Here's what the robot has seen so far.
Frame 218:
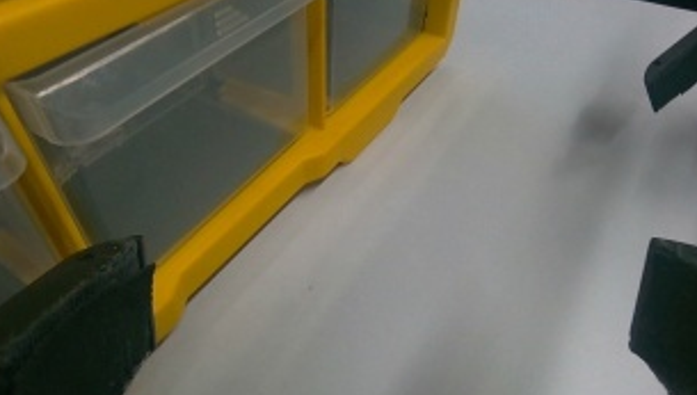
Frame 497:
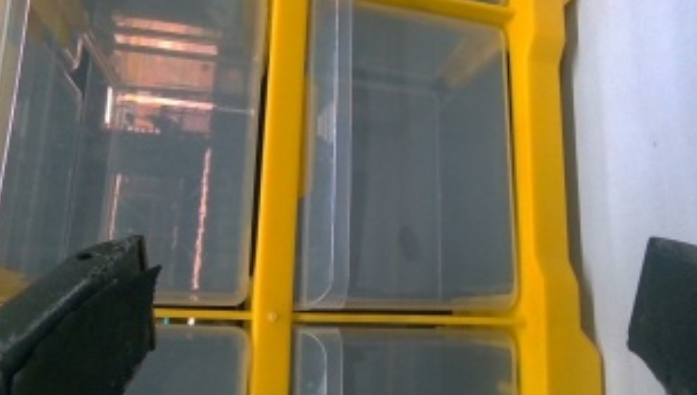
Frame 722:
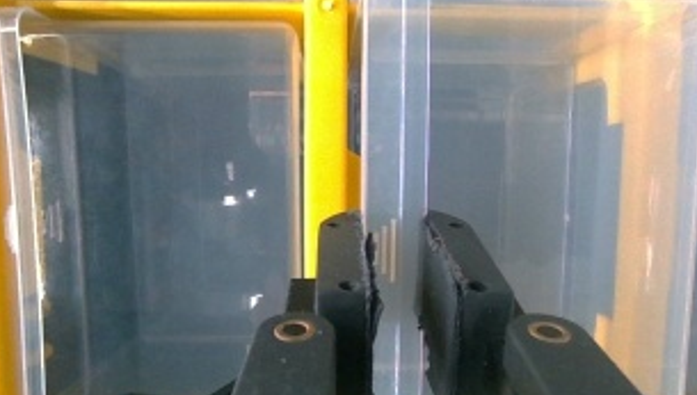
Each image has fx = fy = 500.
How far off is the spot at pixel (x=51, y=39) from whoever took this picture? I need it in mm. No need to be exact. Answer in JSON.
{"result_mm": 139}
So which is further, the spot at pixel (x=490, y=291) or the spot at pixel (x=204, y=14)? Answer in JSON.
{"result": "spot at pixel (x=204, y=14)"}
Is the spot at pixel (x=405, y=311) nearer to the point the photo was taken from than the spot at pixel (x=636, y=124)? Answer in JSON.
{"result": true}
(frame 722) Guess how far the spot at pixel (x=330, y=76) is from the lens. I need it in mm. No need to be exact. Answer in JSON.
{"result_mm": 139}
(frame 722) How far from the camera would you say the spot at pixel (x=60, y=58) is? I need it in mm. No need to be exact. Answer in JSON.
{"result_mm": 142}
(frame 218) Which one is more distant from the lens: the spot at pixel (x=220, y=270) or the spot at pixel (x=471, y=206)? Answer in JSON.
{"result": "spot at pixel (x=471, y=206)"}
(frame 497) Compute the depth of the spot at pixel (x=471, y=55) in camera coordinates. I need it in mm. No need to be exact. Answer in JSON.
{"result_mm": 197}
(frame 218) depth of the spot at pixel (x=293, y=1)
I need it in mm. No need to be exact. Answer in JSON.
{"result_mm": 166}
